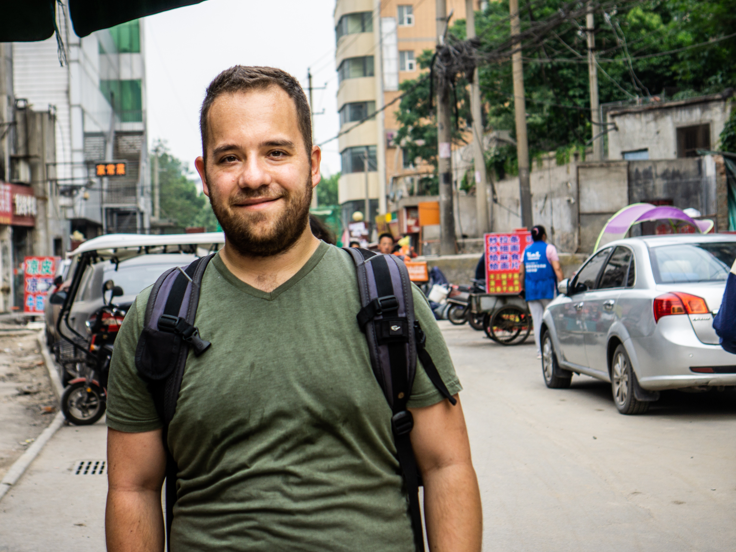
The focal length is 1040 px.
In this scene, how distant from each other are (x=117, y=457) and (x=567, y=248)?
1223 inches

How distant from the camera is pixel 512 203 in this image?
3902 cm

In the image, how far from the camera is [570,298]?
12.0 m

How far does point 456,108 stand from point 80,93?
3111 centimetres

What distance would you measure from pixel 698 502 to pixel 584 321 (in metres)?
4.73

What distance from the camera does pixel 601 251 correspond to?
1159 cm

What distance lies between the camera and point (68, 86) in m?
51.3

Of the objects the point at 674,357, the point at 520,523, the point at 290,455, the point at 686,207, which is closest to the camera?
the point at 290,455

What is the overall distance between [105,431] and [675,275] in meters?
6.02

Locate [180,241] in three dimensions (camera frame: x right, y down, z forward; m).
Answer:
(-2.15, -0.39, 11.89)

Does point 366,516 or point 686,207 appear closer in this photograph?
point 366,516

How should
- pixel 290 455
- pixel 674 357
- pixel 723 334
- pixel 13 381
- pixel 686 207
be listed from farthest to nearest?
1. pixel 686 207
2. pixel 13 381
3. pixel 674 357
4. pixel 723 334
5. pixel 290 455

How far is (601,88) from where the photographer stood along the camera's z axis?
46.0 meters

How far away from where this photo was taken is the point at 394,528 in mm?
2137

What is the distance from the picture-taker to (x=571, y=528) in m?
6.28

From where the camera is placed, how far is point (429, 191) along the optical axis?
5832cm

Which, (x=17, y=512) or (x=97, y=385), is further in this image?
(x=97, y=385)

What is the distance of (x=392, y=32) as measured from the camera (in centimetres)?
7332

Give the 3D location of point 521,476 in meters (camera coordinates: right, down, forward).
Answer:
(1.13, 1.48, 7.75)

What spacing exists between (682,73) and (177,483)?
42.1m

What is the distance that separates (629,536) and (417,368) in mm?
4341

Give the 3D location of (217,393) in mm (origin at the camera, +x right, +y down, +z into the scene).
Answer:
(-302, 236, 2087)

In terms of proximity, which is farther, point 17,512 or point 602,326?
point 602,326
